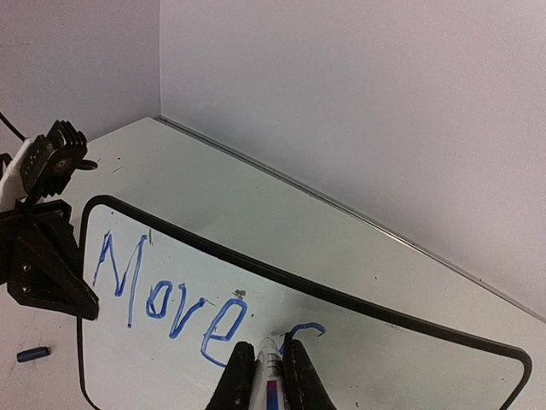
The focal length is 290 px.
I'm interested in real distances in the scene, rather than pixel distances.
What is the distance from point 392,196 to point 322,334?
38.6 cm

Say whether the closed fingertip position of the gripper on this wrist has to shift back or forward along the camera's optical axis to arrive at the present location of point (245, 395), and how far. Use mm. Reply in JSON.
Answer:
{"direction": "back", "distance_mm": 29}

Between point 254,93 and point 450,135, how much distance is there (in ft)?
1.185

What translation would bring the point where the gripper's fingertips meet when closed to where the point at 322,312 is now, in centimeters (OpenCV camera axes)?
(2.7, 0.4, 5.0)

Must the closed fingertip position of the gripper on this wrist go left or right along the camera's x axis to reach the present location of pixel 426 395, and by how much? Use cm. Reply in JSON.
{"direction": "right", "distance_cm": 9.3}

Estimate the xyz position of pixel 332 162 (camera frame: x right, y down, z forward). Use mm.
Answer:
(118, -78, 515)

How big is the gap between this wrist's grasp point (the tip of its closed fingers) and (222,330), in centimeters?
7.4

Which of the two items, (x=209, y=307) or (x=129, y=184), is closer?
(x=209, y=307)

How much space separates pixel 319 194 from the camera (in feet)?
1.857

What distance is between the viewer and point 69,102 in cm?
50.8

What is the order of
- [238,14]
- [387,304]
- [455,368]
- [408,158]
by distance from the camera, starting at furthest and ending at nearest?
1. [238,14]
2. [408,158]
3. [387,304]
4. [455,368]

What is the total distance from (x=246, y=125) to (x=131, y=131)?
0.286 m

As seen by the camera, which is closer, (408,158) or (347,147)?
(408,158)

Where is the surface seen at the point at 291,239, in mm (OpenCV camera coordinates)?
(37, 50, 440)

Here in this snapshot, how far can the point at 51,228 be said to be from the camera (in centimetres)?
19.1

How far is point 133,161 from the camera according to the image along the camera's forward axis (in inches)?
21.36

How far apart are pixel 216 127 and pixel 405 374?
61.4 centimetres

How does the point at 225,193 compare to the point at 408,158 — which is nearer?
the point at 408,158

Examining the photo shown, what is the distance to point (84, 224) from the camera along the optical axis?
0.179m

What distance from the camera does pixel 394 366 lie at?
13.6 centimetres

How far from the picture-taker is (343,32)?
38.5 cm

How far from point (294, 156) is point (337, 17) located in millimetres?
270

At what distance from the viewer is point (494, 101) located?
0.297 metres

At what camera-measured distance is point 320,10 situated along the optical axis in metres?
0.385

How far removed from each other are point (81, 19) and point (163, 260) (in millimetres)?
576

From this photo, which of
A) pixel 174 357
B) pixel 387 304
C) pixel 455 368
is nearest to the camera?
pixel 455 368

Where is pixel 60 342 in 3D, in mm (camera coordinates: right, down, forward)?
(-242, 160, 260)
